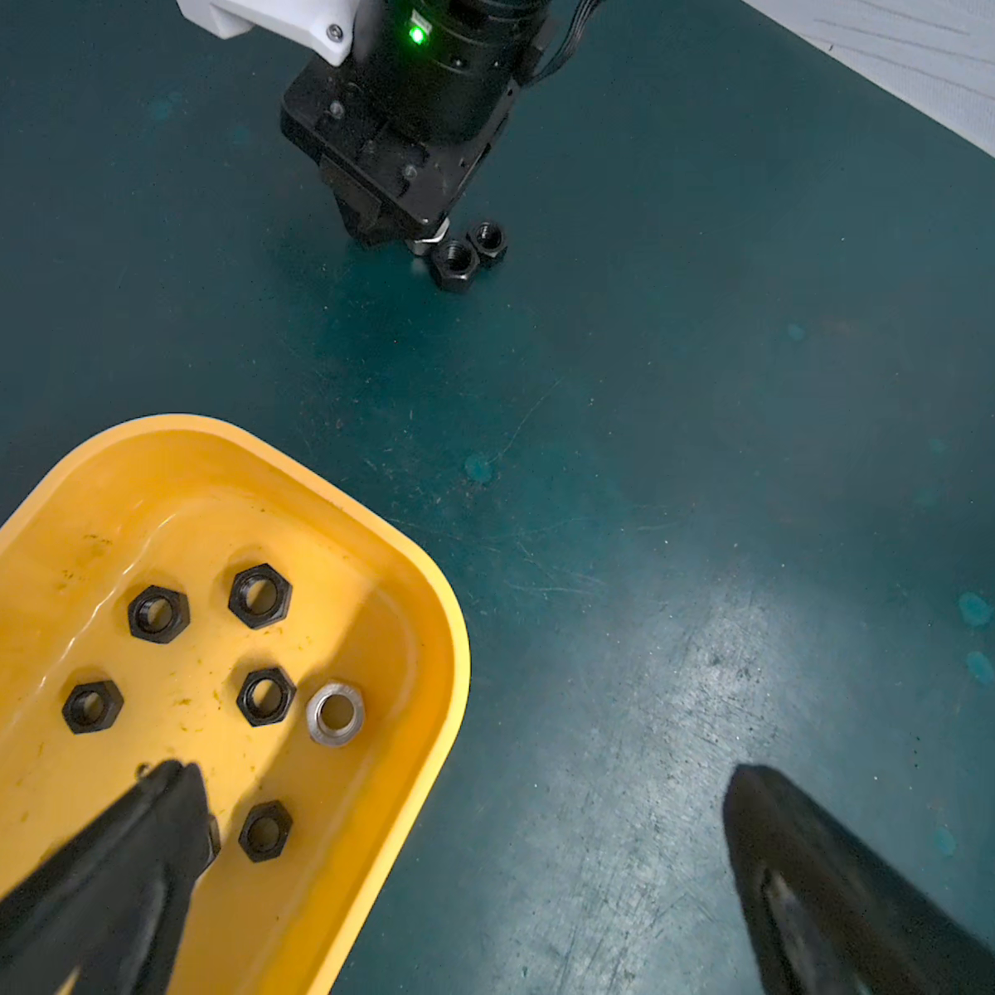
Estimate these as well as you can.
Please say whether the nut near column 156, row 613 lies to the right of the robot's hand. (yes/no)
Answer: No
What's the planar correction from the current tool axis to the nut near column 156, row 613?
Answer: Left by 133 millimetres; down by 67 millimetres
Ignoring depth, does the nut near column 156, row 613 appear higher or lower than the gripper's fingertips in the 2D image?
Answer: Higher
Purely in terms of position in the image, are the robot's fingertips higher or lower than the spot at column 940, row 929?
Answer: Higher
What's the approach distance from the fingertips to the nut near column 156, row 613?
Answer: 127 millimetres
